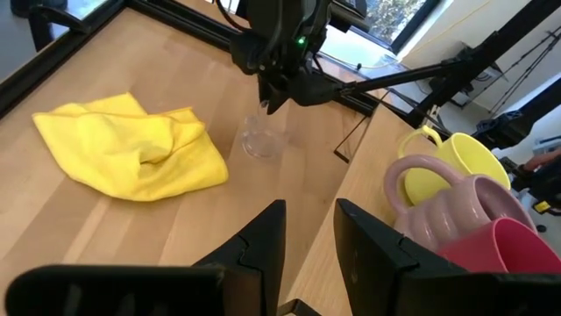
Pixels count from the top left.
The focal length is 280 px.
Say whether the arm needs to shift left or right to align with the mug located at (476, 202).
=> right
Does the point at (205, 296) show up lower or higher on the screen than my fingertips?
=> lower
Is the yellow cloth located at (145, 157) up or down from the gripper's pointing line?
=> down
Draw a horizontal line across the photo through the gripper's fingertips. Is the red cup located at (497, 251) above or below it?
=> below
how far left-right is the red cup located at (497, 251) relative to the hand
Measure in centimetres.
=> right 12.3
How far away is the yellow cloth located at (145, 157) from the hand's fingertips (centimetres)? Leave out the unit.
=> 31.6
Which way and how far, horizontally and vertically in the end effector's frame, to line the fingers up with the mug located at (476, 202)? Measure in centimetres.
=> right 15.9, down 6.3
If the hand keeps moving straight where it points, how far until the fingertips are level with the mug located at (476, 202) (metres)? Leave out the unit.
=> 0.124
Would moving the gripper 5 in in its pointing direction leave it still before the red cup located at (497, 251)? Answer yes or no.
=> no
